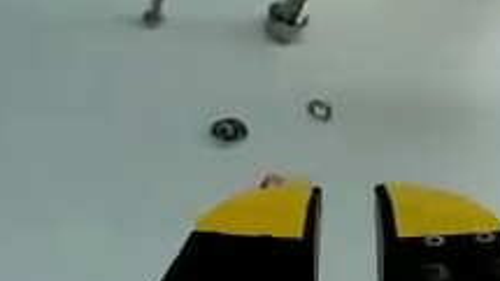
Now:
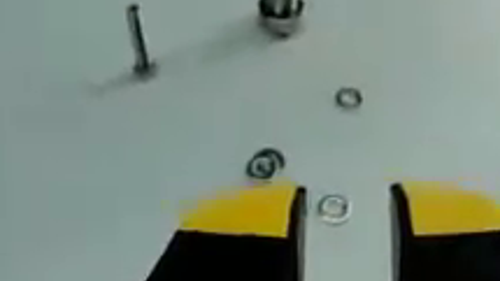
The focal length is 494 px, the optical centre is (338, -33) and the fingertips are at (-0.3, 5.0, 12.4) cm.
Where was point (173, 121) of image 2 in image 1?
[161, 71]
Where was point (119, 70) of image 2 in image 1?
[129, 12]
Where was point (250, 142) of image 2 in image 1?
[220, 110]
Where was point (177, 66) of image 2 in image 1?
[180, 29]
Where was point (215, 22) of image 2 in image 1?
[226, 9]
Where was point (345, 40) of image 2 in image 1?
[334, 65]
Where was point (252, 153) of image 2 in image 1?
[219, 118]
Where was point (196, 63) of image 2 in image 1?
[197, 34]
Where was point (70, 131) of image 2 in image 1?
[67, 41]
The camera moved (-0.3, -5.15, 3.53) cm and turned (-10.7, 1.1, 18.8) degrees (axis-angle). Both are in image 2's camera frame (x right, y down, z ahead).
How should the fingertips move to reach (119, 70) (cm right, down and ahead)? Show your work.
Match in image 1: (129, 12)
Lens distortion: significant, but it mostly cancels in the depth
With the camera's turn undone = (129, 12) rotated by (10.7, -1.1, -18.8) degrees = (131, -12)
Disparity in y = -12 - 70 = -82 px
Pixels from centre = -12 - (-33) = 21 px
Depth = (focal length * move down - pixels from centre * move ahead) / disparity = (494 * (-5.15) - 21 * 3.53) / (-82) = (-2544.1 - 74.13) / (-82) = -2618.23 / (-82) = 31.9 cm
Right of the camera ≈ -15.4 cm
Down from the camera ≈ 7.3 cm
Offset = (right, down, depth) - fingertips = (-15.4, 7.3, 31.9) - (-0.3, 5.0, 12.4) = (-15.1, 2.3, 19.5) cm
Would closing now pinch that exact spot? no
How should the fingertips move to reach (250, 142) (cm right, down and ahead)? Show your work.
Match in image 1: (220, 110)
Lens distortion: significant, but it mostly cancels in the depth
With the camera's turn undone = (220, 110) rotated by (10.7, -1.1, -18.8) degrees = (251, 46)
Disparity in y = 46 - 142 = -96 px
Pixels from centre = 46 - (-33) = 79 px
Depth = (focal length * move down - pixels from centre * move ahead) / disparity = (494 * (-5.15) - 79 * 3.53) / (-96) = (-2544.1 - 278.87) / (-96) = -2822.97 / (-96) = 29.4 cm
Right of the camera ≈ -5.6 cm
Down from the camera ≈ 11.0 cm
Offset = (right, down, depth) - fingertips = (-5.6, 11.0, 29.4) - (-0.3, 5.0, 12.4) = (-5.3, 6.0, 17.0) cm
Would closing now pinch that exact spot? no
